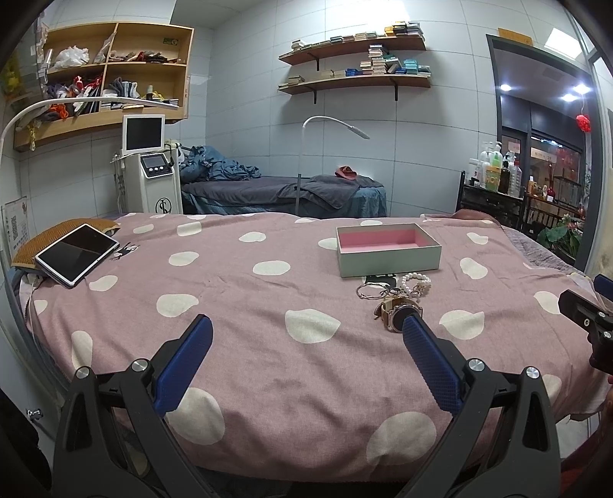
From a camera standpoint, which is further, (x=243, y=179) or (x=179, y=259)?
(x=243, y=179)

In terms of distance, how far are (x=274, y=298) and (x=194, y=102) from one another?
308.8 centimetres

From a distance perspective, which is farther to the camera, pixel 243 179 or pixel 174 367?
pixel 243 179

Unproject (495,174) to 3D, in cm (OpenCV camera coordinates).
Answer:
(88.6, -34.0, 80.1)

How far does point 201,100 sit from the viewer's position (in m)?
2.399

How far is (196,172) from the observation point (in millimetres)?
1816

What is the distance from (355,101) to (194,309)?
1.786 m

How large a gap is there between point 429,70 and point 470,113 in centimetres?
39.0

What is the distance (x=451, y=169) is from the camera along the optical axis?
1294mm

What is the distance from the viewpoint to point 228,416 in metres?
0.167

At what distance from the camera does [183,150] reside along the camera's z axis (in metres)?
2.201

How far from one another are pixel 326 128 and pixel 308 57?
2.252ft

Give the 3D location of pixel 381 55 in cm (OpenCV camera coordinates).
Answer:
(50.2, -127.8, 112.3)

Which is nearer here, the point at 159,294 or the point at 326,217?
the point at 159,294

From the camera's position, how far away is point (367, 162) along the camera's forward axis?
5.359 ft

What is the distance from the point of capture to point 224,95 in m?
2.246

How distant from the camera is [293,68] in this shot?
1.678 metres

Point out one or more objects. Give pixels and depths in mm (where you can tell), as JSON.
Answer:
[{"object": "tablet", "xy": [77, 252]}, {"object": "thin bangle", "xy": [370, 290]}, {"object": "pearl bracelet", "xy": [415, 282]}, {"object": "bedspread", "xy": [268, 307], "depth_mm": 314}]
